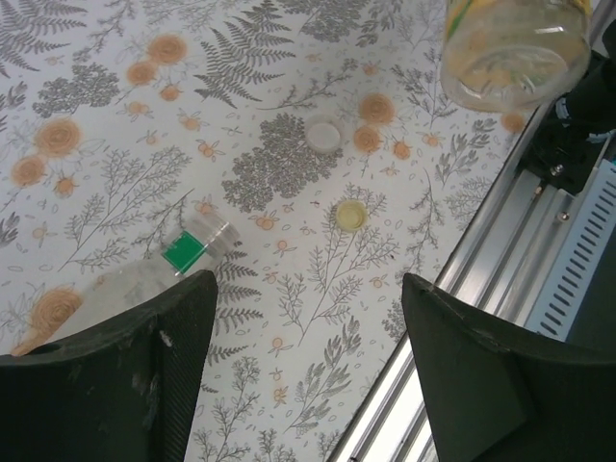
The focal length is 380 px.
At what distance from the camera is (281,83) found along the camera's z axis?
0.411 metres

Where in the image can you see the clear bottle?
(116, 290)

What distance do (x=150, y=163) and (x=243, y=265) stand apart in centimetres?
13.8

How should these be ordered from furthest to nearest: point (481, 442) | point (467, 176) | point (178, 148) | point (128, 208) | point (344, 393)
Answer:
point (467, 176) > point (178, 148) > point (128, 208) > point (344, 393) > point (481, 442)

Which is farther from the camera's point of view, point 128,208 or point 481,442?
point 128,208

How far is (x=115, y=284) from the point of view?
1.084 ft

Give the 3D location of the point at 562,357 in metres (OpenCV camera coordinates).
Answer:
(0.046, 0.022, 0.066)

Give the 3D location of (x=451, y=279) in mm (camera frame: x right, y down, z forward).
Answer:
(143, 46, 364)

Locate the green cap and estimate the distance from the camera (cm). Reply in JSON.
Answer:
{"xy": [184, 252], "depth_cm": 29.3}

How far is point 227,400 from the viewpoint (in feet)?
1.024

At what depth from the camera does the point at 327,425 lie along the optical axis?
12.37 inches

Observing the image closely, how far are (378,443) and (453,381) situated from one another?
261mm

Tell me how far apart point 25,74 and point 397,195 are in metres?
0.402

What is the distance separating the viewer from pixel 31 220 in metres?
0.340

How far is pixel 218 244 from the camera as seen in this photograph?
0.305 metres

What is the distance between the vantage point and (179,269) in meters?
0.289

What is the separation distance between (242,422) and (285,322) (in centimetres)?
8.7

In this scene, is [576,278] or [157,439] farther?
[576,278]

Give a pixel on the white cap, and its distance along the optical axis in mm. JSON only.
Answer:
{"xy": [322, 135], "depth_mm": 393}

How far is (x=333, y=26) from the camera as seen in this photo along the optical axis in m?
0.443
